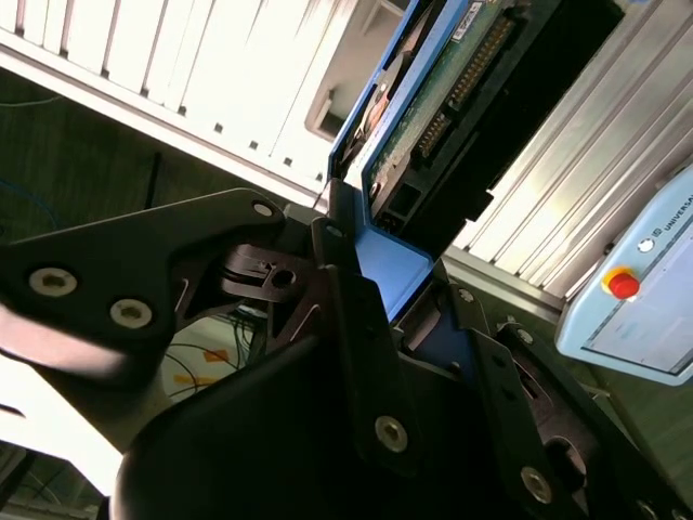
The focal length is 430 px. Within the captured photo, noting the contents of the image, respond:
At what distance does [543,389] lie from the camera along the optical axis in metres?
0.11

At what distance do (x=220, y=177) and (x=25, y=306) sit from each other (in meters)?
1.34

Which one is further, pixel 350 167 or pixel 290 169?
pixel 290 169

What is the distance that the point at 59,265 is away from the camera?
6.9 centimetres

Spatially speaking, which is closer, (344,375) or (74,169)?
(344,375)

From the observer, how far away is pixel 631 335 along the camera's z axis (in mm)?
545

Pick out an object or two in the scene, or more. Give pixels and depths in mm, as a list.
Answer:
- disk (455,76): 114 mm

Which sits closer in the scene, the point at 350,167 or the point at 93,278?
the point at 93,278

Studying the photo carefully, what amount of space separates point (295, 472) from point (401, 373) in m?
0.03

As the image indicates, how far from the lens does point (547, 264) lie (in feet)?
1.75

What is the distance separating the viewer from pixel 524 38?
3.97 inches

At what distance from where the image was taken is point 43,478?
2.01 m

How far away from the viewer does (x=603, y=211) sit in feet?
1.62

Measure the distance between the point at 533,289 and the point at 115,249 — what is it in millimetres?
556

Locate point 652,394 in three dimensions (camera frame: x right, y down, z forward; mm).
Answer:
(1361, 609, 1878)

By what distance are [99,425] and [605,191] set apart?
0.54 metres

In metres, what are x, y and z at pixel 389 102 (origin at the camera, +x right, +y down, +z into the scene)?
(0.018, -0.063, 0.173)

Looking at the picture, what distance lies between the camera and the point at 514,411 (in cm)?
8.5
